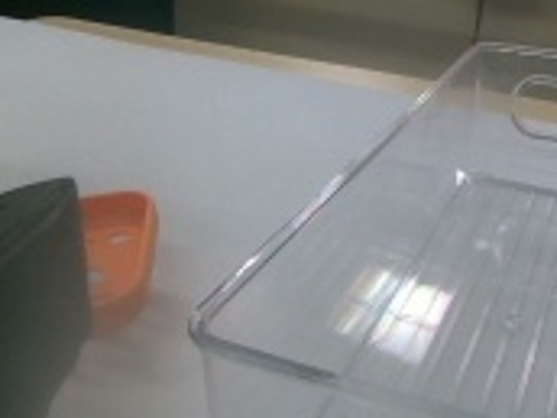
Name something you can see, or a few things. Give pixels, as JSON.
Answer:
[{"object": "clear bin", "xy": [493, 299]}]

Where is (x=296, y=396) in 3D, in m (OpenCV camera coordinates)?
(0.004, 0.038, 0.146)

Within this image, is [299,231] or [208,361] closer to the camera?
[208,361]

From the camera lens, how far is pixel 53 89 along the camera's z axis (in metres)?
0.501

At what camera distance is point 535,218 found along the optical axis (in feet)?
1.061

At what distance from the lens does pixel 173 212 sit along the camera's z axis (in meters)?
0.343

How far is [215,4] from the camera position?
1780 mm

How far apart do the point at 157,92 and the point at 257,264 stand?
0.345 metres

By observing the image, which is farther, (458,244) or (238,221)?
(238,221)

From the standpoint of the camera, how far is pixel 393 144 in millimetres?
241

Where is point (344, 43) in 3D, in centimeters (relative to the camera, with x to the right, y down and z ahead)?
(16.1, -39.7, 165.5)

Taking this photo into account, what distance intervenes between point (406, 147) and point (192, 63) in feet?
1.076

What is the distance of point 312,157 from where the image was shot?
0.395 metres

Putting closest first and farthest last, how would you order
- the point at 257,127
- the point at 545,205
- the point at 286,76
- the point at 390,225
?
1. the point at 390,225
2. the point at 545,205
3. the point at 257,127
4. the point at 286,76

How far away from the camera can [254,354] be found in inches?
5.74

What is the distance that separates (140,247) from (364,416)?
0.139 meters

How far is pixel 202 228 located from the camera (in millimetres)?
328

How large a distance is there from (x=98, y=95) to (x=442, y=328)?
12.47 inches
